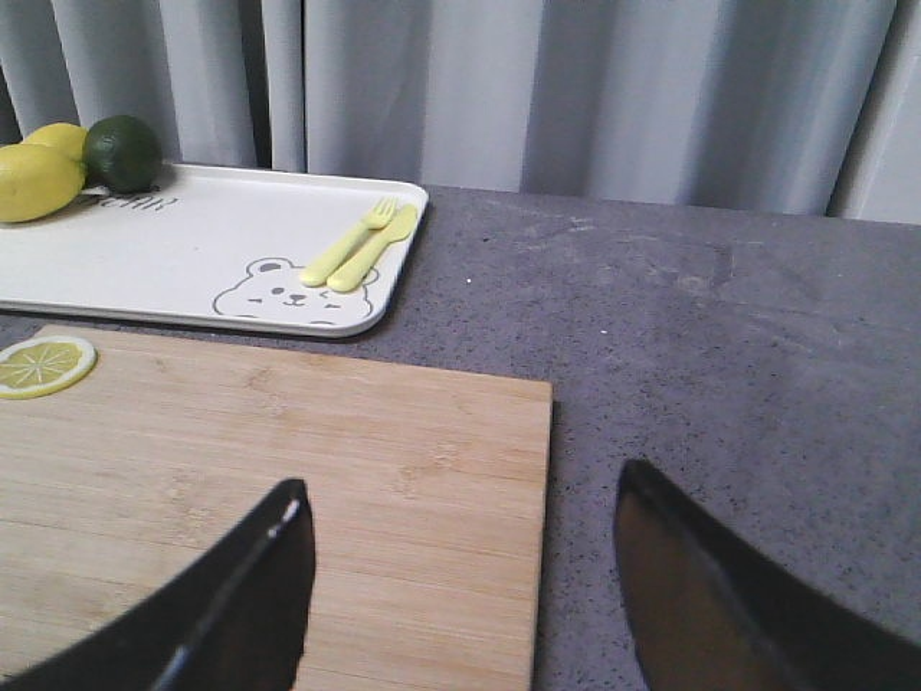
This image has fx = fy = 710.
To close the horizontal gap between the bear drawing and the gripper by moving only the gripper, should it be shifted left or right? Answer: left
Seen from the wrist camera, if the bear drawing were carried over to a box held by the gripper, which way would the bear drawing move, left or right? Answer: right
